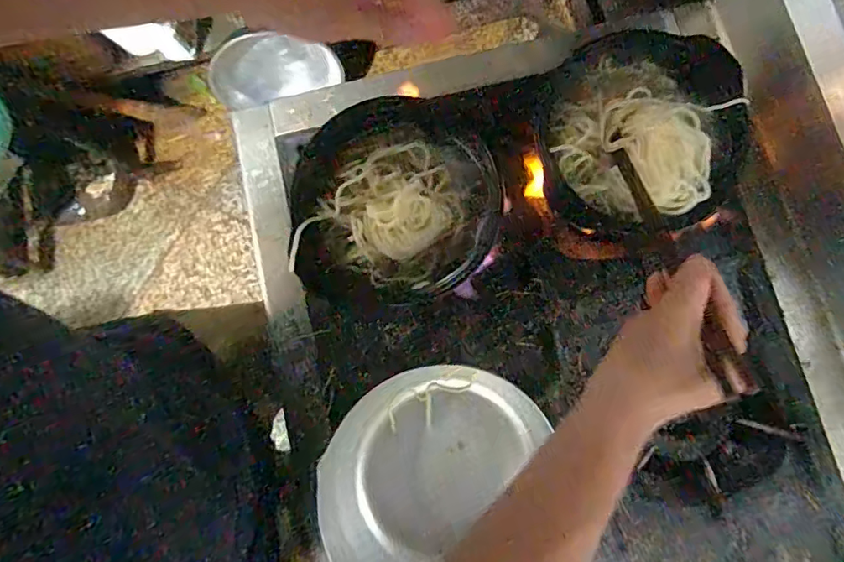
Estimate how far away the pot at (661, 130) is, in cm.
57.2
